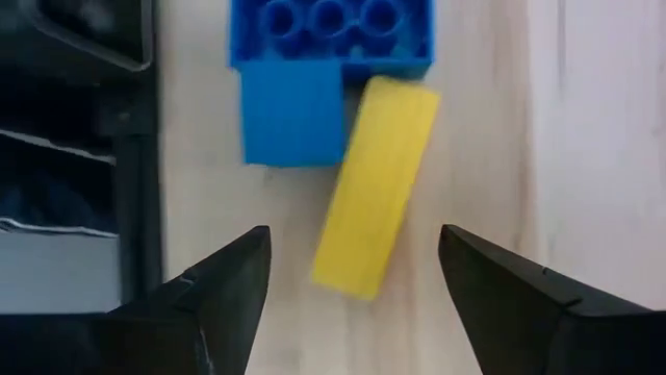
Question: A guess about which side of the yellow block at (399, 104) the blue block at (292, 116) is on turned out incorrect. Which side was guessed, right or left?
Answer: right

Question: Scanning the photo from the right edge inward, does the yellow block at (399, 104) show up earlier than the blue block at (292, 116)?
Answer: yes

